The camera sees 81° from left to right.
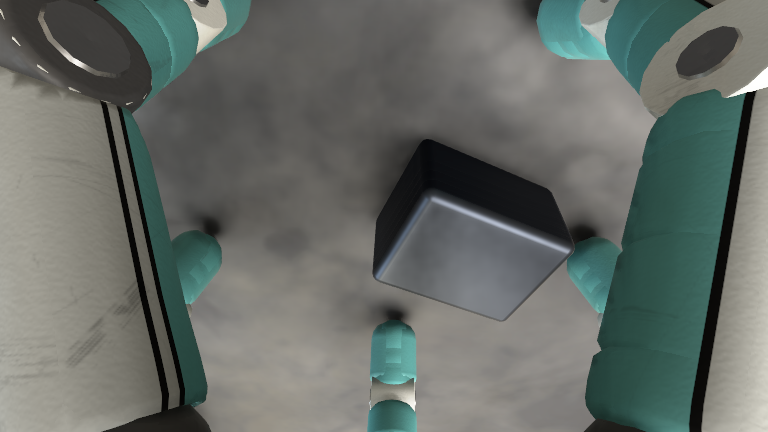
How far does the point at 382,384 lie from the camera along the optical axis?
0.552 ft

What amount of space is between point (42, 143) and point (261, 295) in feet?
0.480

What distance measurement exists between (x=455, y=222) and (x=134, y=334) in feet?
0.289

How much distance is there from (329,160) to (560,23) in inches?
3.01

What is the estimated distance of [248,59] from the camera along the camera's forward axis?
0.124 meters

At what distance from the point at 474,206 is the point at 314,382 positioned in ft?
0.492

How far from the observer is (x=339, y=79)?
12.7cm

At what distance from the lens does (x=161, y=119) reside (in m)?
0.137

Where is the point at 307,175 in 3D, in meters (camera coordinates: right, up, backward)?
(-0.025, 0.013, -0.148)

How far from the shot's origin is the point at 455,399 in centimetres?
23.2

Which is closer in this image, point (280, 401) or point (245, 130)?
point (245, 130)

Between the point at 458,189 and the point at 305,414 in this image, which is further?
the point at 305,414

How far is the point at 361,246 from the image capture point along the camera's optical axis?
0.167 metres

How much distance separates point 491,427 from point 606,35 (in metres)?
0.226

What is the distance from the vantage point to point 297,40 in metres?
0.121

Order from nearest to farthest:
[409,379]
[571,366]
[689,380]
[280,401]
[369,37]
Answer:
1. [689,380]
2. [369,37]
3. [409,379]
4. [571,366]
5. [280,401]

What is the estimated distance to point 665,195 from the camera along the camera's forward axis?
0.162 ft

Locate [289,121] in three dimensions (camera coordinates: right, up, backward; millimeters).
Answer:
(-28, 28, -136)

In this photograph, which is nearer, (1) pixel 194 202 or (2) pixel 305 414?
(1) pixel 194 202

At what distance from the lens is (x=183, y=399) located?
1.74 inches

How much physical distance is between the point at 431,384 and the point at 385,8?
0.176m

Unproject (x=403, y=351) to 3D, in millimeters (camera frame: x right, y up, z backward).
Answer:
(7, -52, -173)

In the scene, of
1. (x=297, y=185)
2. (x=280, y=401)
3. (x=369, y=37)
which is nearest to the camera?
(x=369, y=37)
